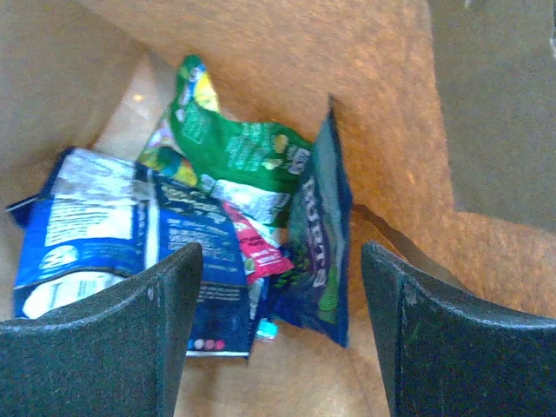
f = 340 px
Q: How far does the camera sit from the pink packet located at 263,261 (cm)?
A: 28.0
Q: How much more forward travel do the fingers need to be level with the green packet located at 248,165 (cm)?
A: 13.1
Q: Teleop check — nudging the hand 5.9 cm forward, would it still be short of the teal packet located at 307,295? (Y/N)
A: N
